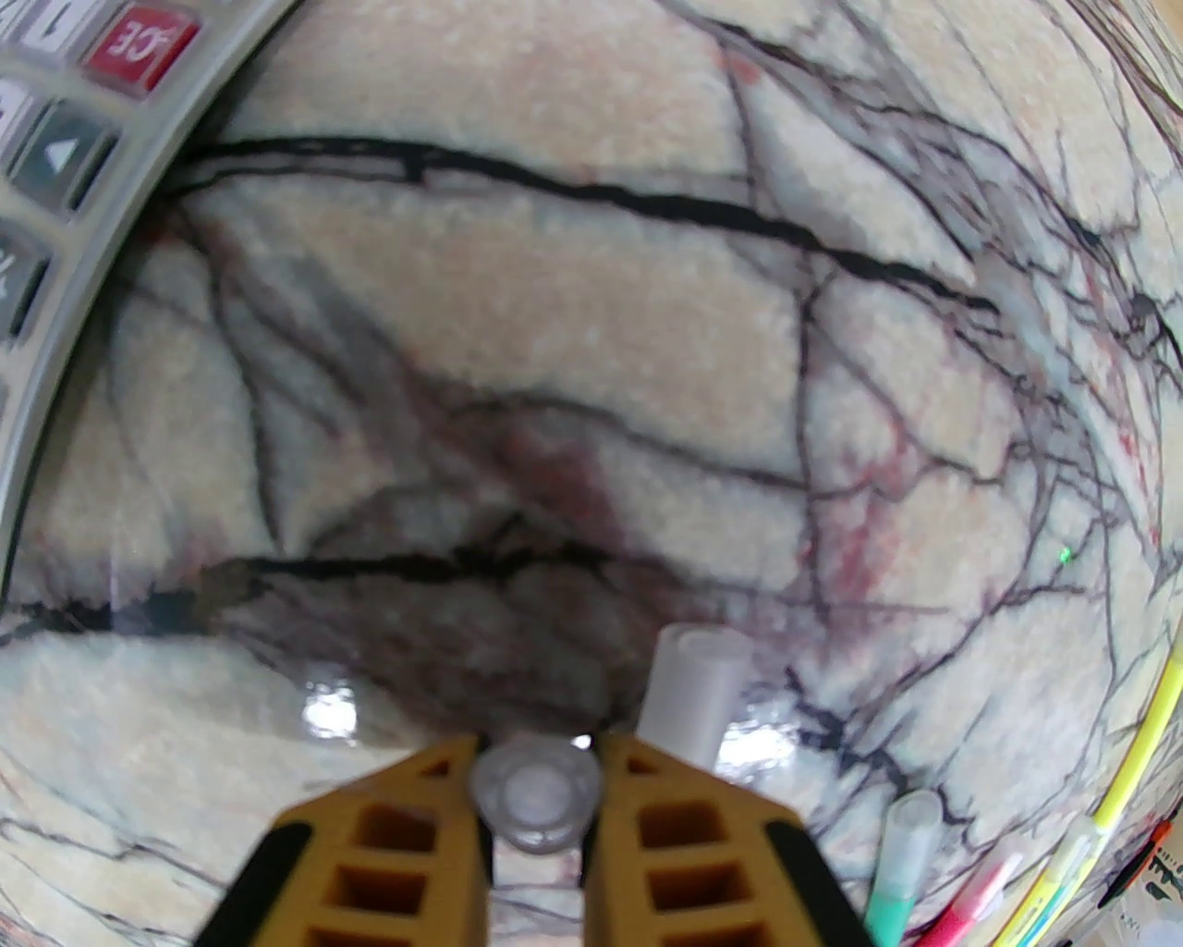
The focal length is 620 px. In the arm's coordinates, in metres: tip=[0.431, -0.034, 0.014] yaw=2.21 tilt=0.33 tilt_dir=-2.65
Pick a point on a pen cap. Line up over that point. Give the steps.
Pen cap: pixel (534, 803)
Spot straight below the gripper: (503, 723)
Offset right in the image ≈ 0.002 m
Offset up in the image ≈ 0.011 m, ignoring height (the point only appears below the landing spot because of the viewpoint)
Image right, in the arm's axes = (cos(yaw), sin(yaw)) = (cos(2.21), sin(2.21)) = (-0.597, 0.803)
Image up, in the arm's axes = (-sin(yaw), cos(yaw)) = (-0.803, -0.597)
Move = offset right · image right + offset up · image up = 0.002 · (-0.597, 0.803) + 0.011 · (-0.803, -0.597) = (-0.010, -0.005) m
New position = tip + move = (0.431, -0.034) + (-0.010, -0.005) = (0.421, -0.039) m
Distance to move = √((-0.010)² + (-0.005)²) = 0.011 m
Lined up before moving (within 0.02 m)? 0.011 < 0.02, so yes
